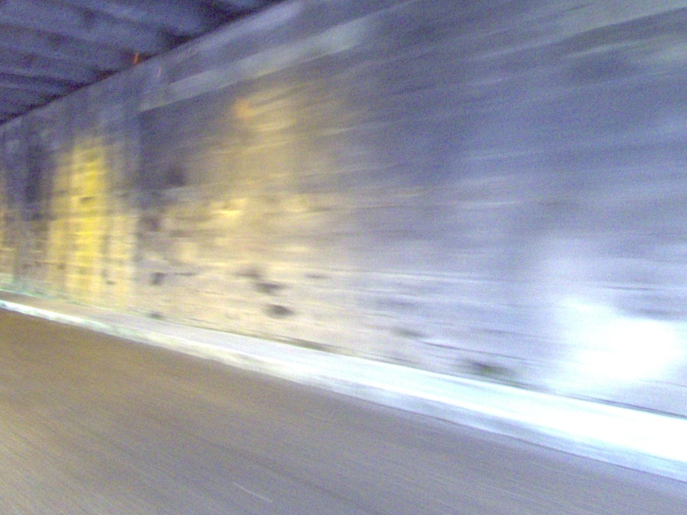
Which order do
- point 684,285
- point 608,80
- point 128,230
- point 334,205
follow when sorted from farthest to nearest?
point 128,230
point 334,205
point 608,80
point 684,285

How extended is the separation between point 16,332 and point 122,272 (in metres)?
1.77

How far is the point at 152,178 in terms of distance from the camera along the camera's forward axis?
10.1 meters

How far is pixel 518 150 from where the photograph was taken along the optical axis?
4866mm

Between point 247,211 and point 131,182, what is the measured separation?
3.63 m

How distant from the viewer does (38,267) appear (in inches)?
569

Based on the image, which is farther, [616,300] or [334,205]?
[334,205]

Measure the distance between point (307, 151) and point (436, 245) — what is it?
231 centimetres

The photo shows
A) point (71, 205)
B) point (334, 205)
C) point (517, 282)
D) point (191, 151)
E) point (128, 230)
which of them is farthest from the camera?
point (71, 205)

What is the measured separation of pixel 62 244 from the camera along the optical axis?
13.3 m

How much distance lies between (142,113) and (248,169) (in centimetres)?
344

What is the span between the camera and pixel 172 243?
9629mm

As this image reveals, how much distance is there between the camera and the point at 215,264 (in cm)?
865

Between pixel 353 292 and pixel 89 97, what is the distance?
841 cm

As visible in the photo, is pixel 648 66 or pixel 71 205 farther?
pixel 71 205

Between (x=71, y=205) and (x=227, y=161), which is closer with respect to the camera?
(x=227, y=161)

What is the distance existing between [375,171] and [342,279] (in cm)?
122

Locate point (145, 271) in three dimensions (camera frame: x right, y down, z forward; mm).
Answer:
(-3180, 205, 10305)

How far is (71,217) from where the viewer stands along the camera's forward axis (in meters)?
13.0

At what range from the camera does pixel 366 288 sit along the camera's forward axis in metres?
6.28

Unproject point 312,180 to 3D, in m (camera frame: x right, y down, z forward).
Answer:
(-0.34, -0.87, 6.98)

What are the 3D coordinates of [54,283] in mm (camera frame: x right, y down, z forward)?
(-5983, 505, 13535)

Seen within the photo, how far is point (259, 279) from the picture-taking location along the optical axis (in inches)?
311
